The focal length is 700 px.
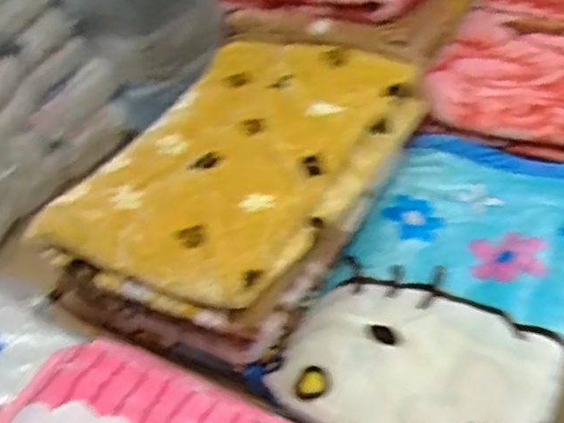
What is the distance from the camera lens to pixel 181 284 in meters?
1.063

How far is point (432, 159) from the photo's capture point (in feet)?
4.657

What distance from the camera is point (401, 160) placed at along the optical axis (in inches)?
54.34

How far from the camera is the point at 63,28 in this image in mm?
2077

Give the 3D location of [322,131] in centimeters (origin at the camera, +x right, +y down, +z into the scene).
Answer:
(7.3, -14.4, 126.6)

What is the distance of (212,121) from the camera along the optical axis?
1.360 metres

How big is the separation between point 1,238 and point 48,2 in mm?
713

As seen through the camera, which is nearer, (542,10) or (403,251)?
(403,251)

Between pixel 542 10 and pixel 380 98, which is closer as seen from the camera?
pixel 380 98

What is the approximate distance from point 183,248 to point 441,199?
542 millimetres

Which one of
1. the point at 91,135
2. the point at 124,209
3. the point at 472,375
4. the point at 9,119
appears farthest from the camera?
the point at 91,135

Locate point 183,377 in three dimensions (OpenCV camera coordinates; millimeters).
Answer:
(-152, 258, 1077)

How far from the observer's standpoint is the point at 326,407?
1072mm

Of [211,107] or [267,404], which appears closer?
[267,404]

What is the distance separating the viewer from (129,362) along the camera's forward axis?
1079 millimetres

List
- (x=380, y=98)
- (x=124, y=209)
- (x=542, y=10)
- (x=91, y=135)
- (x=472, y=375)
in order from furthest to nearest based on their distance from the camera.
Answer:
(x=91, y=135) > (x=542, y=10) > (x=380, y=98) > (x=124, y=209) > (x=472, y=375)

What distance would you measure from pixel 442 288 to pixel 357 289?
15.0 centimetres

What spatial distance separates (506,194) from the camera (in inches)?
52.91

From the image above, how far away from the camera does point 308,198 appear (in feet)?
3.754

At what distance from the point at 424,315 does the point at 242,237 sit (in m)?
0.348

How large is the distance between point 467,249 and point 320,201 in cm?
31.6

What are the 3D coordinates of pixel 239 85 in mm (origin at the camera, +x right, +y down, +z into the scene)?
(-87, -256, 1436)

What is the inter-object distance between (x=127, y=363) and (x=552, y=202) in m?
0.819
